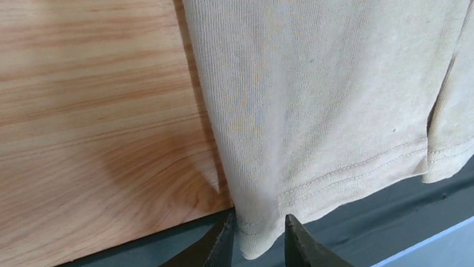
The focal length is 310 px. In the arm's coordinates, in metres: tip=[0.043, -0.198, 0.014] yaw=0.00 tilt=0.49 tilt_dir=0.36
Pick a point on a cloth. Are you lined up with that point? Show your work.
Cloth: at (323, 77)
Going straight down, the gripper lands at: (257, 221)
Gap right in the image: about 0.032 m
Gap up in the image: about 0.063 m
Image right, in the arm's axes = (cos(yaw), sin(yaw)) = (cos(0.00), sin(0.00)) = (1.000, 0.000)
Image up, in the arm's axes = (-sin(yaw), cos(yaw)) = (0.000, 1.000)
Move = gap right * image right + gap up * image up = 0.032 * (1.000, 0.000) + 0.063 * (0.000, 1.000) = (0.032, 0.063) m
Target = tip + move = (0.043, -0.198) + (0.032, 0.063) = (0.075, -0.135) m
Distance to move = sqrt(0.032^2 + 0.063^2) = 0.071 m
Lined up (within 0.02 m)? 0.071 >= 0.02, so no
